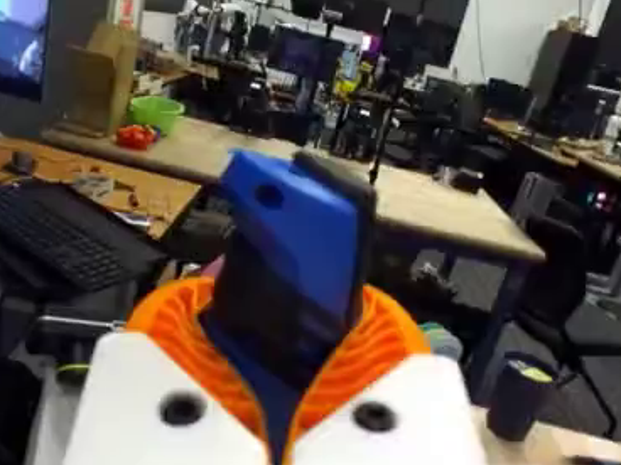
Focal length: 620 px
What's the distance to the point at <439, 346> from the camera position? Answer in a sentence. Seen from the camera, the point at <439, 346> lies at a depth of 3.9 feet.
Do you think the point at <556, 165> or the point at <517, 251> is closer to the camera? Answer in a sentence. Depth-wise, of the point at <556, 165> and the point at <517, 251>, the nearer is the point at <517, 251>.
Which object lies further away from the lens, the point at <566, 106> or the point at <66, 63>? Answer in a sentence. Depth comparison of the point at <566, 106> and the point at <66, 63>: the farther is the point at <566, 106>.
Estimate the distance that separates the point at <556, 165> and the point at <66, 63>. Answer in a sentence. The estimated distance from the point at <66, 63> to the point at <556, 165> is 10.4 feet.
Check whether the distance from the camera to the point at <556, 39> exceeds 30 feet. No.
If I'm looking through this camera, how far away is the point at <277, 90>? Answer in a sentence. The camera sees the point at <277, 90> at a depth of 13.8 feet.
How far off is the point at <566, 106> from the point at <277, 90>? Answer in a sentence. The point at <277, 90> and the point at <566, 106> sit about 7.0 feet from each other.
